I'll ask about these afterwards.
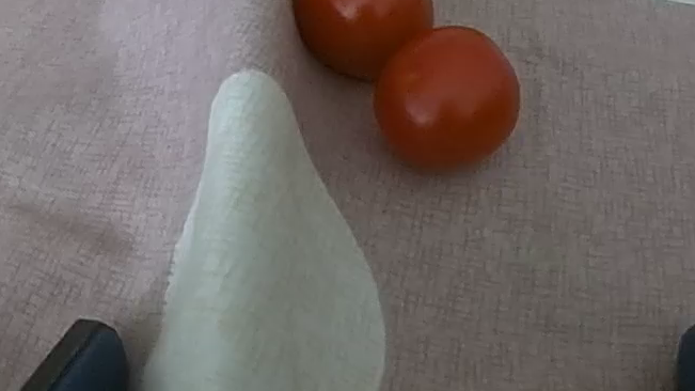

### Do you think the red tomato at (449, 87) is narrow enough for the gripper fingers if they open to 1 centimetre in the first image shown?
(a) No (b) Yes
(a) No

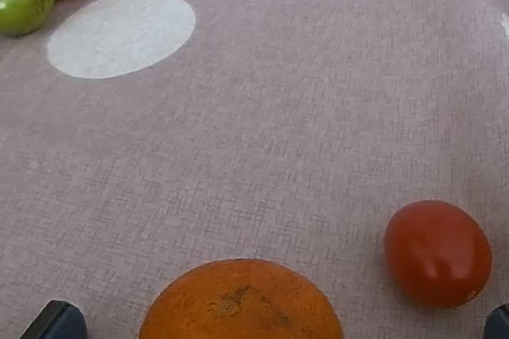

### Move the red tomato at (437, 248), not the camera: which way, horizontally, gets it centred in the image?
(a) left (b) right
(a) left

